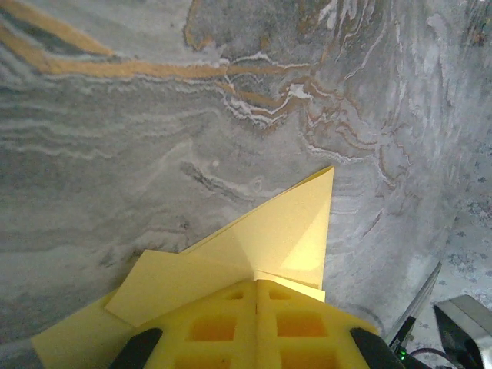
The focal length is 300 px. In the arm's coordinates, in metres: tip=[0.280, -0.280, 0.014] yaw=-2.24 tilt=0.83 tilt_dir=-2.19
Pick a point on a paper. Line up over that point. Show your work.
Paper: pixel (164, 280)
Spot straight below the gripper: (249, 295)
Error right in the image ~ -0.027 m
Error up in the image ~ 0.023 m
Image right, in the arm's axes = (cos(yaw), sin(yaw)) = (cos(-2.24), sin(-2.24)) = (-0.620, -0.784)
Image up, in the arm's axes = (-sin(yaw), cos(yaw)) = (0.784, -0.620)
Move = error right * image right + error up * image up = -0.027 * (-0.620, -0.784) + 0.023 * (0.784, -0.620) = (0.035, 0.007) m
New position = tip + move = (0.280, -0.280) + (0.035, 0.007) = (0.315, -0.273) m
Length of the move = sqrt(0.035**2 + 0.007**2) = 0.036 m
Lined up to begin with (within 0.02 m)? 0.036 >= 0.02, so no
